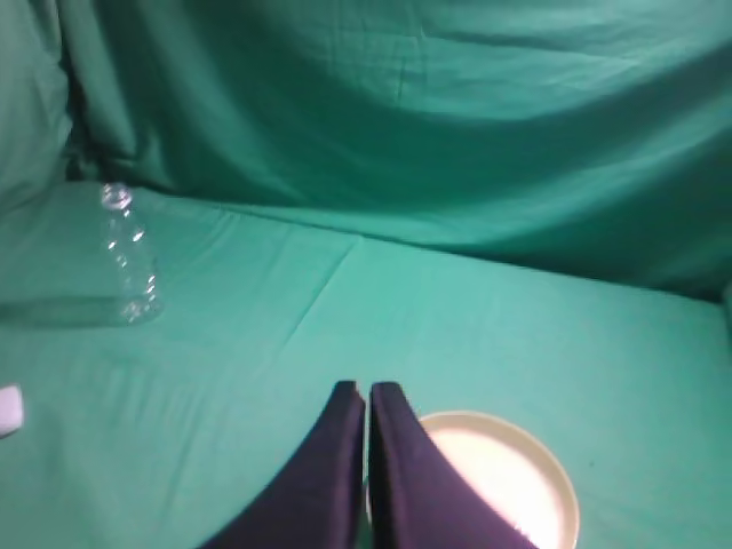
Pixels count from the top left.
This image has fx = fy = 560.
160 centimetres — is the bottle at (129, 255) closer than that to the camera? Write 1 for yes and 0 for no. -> 1
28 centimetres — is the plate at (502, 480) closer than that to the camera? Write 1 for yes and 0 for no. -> 0
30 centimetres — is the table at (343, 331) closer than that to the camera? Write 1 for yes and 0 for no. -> 0
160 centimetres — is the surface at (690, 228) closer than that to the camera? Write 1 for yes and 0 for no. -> 1
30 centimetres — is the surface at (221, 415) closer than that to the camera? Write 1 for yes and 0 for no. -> 0
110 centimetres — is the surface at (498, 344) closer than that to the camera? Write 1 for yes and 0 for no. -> 1
